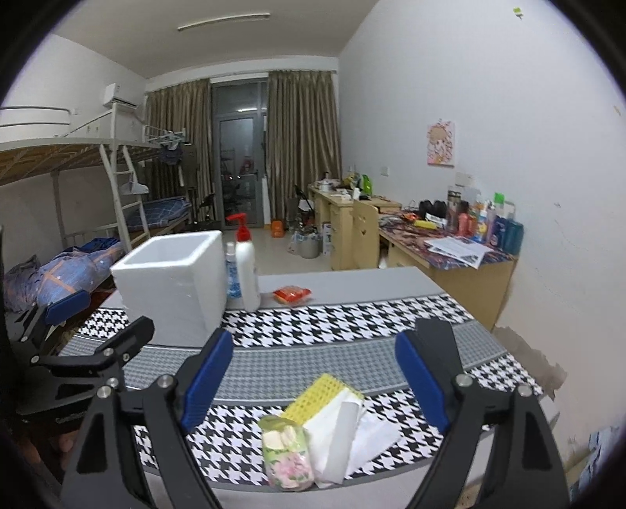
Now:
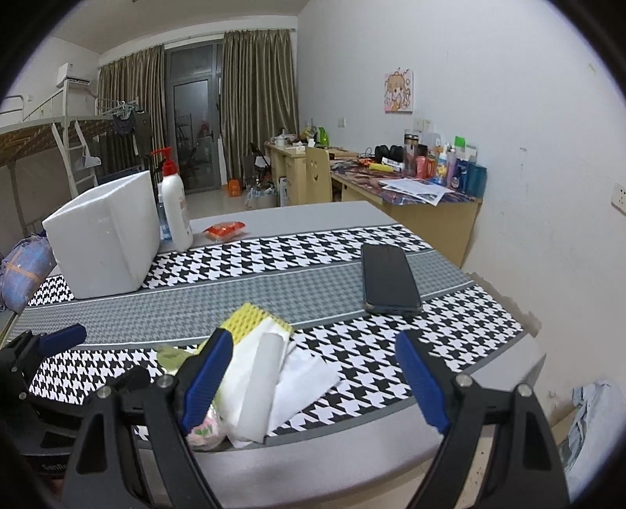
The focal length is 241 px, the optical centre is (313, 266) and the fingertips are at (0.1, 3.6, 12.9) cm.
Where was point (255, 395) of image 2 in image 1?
[337, 450]
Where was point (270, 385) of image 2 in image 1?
[348, 441]
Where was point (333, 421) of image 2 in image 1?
[394, 467]
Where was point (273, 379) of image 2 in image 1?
[350, 437]
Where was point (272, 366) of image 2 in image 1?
[349, 427]
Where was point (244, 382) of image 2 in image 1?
[328, 439]
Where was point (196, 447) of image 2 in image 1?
[288, 489]
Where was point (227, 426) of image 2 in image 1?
[314, 472]
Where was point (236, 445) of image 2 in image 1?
[320, 486]
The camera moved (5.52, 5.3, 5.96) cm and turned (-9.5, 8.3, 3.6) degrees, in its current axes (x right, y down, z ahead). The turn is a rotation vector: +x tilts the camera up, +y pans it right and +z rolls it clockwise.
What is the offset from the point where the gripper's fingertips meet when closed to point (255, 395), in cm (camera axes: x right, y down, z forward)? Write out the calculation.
In image 1: (337, 450)
Lens distortion: too large to triangulate
Depth by eye ≈ 18.2 cm
Right of the camera ≈ -5.0 cm
Down from the camera ≈ 11.1 cm
Offset = (right, down, depth) - fingertips = (-5.0, 11.1, 18.2) - (0.1, 3.6, 12.9) = (-5.1, 7.5, 5.3) cm
Between the fingers? no
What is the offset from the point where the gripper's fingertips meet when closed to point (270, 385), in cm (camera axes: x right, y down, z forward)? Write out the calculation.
In image 1: (348, 441)
Lens distortion: too large to triangulate
Depth by eye ≈ 19.2 cm
Right of the camera ≈ -3.8 cm
Down from the camera ≈ 10.5 cm
Offset = (right, down, depth) - fingertips = (-3.8, 10.5, 19.2) - (0.1, 3.6, 12.9) = (-3.9, 6.9, 6.3) cm
Between the fingers? no
